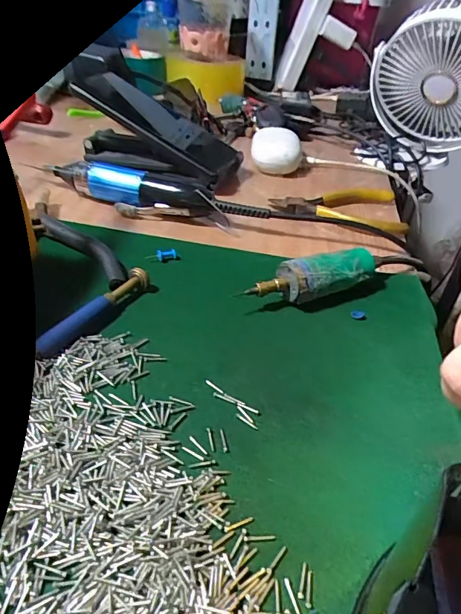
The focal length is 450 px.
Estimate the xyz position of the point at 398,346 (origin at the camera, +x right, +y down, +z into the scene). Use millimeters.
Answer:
(102, 24, 272)

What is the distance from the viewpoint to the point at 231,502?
0.185 meters

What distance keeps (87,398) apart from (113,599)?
0.305ft

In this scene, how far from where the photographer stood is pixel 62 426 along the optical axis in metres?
0.206

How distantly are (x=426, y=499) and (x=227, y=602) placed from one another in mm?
95

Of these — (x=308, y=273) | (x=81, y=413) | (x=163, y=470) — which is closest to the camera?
(x=163, y=470)

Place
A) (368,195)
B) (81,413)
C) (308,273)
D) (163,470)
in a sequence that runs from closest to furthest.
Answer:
1. (163,470)
2. (81,413)
3. (308,273)
4. (368,195)

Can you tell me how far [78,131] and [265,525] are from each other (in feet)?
1.714

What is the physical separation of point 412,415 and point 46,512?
0.572 feet

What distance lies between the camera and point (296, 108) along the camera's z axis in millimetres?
645

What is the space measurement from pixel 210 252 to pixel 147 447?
0.592 feet

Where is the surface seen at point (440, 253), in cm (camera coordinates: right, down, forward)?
(62.7, -16.1, 134.0)

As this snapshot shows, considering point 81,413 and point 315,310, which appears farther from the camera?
point 315,310

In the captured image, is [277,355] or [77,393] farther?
[277,355]

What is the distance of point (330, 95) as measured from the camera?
82.6cm

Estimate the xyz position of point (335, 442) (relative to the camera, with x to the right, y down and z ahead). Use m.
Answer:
(0.050, 0.065, 0.215)

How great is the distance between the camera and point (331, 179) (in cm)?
50.9

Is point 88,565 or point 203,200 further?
point 203,200

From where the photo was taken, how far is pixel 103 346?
0.251m

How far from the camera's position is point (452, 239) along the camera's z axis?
130.6cm

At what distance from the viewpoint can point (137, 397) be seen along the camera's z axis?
224 millimetres

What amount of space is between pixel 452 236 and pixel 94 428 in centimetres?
132.7

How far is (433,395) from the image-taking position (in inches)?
9.33
